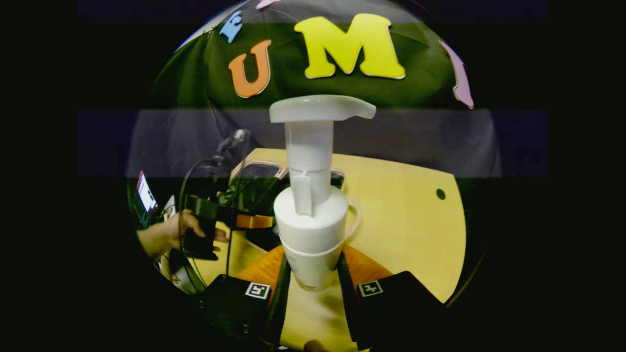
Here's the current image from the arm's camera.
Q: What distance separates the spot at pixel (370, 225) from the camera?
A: 43.2 cm
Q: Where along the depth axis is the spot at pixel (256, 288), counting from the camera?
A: 6.9 cm
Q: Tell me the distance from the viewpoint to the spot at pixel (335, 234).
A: 8.2 cm
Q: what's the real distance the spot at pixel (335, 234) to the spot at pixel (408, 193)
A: 51.2 cm
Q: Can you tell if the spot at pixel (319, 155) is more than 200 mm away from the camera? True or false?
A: false
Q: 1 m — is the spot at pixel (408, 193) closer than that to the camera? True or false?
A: true
